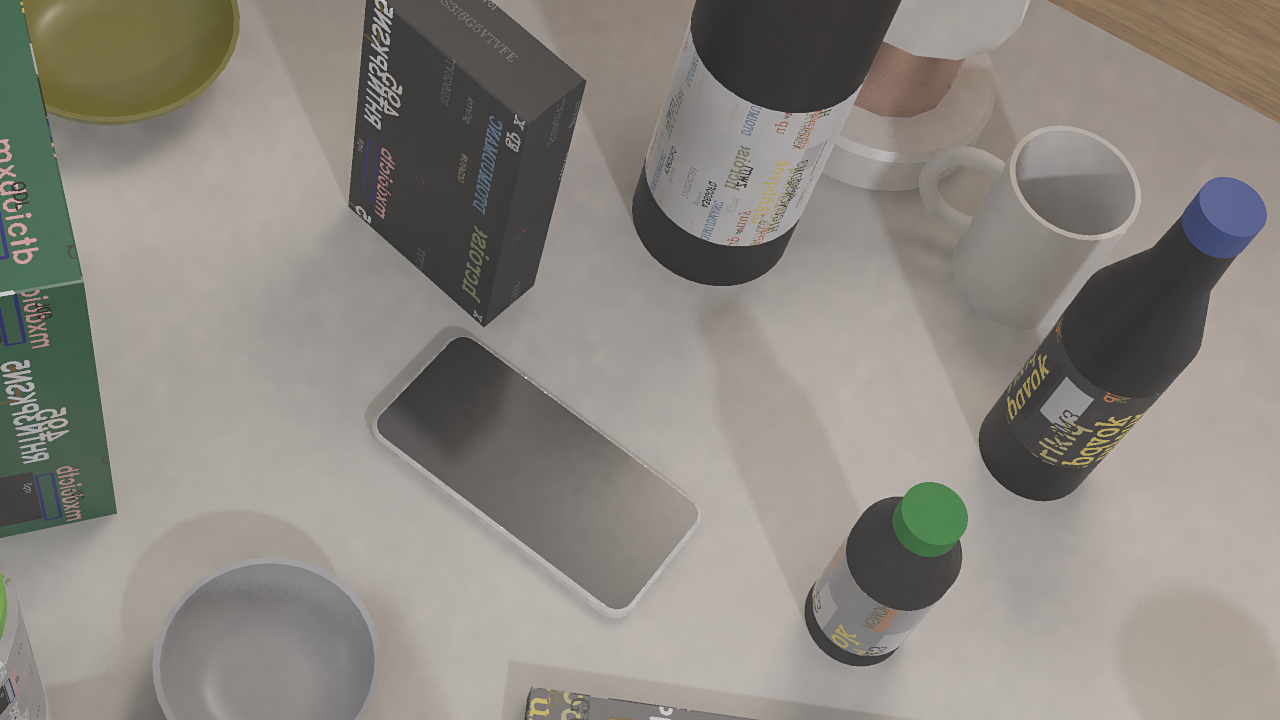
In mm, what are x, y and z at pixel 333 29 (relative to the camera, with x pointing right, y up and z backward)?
(-169, 182, -1028)

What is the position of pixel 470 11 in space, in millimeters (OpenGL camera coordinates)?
(-75, 155, -827)

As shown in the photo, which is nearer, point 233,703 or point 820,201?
point 233,703

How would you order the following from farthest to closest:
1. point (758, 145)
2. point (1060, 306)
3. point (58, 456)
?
point (1060, 306) > point (758, 145) > point (58, 456)

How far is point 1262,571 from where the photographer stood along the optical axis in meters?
0.968

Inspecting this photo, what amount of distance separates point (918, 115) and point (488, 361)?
0.929ft

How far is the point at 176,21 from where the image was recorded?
1004 millimetres

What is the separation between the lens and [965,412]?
982 millimetres

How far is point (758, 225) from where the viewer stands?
0.943 meters

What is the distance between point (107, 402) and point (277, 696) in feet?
0.561

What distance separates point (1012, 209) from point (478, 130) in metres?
0.288

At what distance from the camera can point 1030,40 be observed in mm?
1119

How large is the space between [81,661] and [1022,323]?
514 mm

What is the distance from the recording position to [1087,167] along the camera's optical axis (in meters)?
0.989

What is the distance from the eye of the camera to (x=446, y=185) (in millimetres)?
886

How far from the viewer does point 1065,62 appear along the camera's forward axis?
3.659 feet

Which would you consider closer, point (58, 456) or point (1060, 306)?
point (58, 456)
